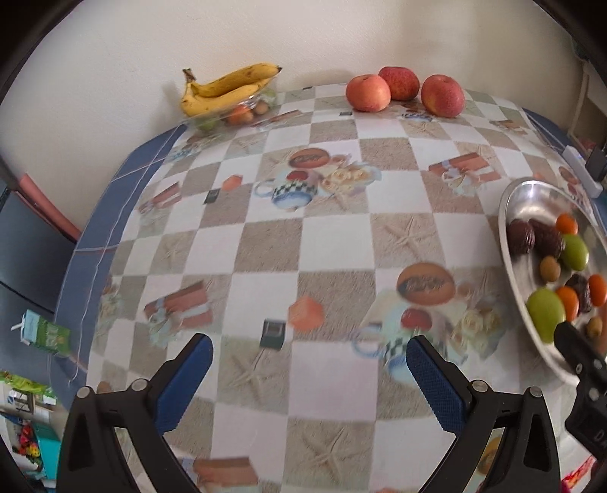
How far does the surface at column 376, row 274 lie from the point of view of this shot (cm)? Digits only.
19.3
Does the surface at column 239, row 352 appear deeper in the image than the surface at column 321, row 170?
No.
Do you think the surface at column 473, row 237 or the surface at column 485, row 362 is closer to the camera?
surface at column 485, row 362
